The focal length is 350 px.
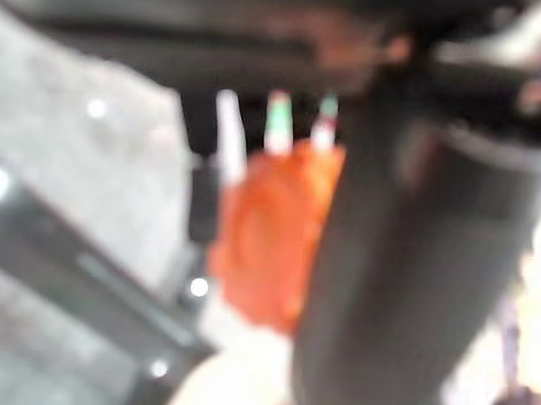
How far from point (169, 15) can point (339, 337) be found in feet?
0.22

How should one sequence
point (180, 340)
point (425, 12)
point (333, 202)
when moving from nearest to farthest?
point (425, 12) → point (333, 202) → point (180, 340)

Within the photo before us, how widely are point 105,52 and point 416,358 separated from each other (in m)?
0.08

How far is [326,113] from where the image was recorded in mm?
155

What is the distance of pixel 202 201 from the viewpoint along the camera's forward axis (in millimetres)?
130

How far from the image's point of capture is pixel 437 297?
0.06 m

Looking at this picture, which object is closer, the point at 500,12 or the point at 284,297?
the point at 500,12

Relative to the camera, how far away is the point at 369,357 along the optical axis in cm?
7.4

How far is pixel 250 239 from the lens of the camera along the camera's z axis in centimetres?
13.3

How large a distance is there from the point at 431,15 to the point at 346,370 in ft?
0.24

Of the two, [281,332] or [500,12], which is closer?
[500,12]

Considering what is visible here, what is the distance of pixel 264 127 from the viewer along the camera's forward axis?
13.7cm

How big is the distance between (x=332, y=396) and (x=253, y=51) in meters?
0.08

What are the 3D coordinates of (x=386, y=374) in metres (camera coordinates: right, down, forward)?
(0.025, 0.038, 0.076)

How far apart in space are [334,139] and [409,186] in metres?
0.10

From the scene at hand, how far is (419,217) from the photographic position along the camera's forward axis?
0.05 m

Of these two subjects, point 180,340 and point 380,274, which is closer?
point 380,274

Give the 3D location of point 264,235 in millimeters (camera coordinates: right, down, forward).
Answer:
(-2, 12, 129)

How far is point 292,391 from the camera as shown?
105mm

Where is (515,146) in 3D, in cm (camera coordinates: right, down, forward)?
(3.3, -0.8, 4.6)

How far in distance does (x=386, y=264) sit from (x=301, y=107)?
9.0 centimetres

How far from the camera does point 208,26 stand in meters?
0.05

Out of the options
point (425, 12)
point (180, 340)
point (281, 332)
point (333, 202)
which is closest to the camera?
point (425, 12)
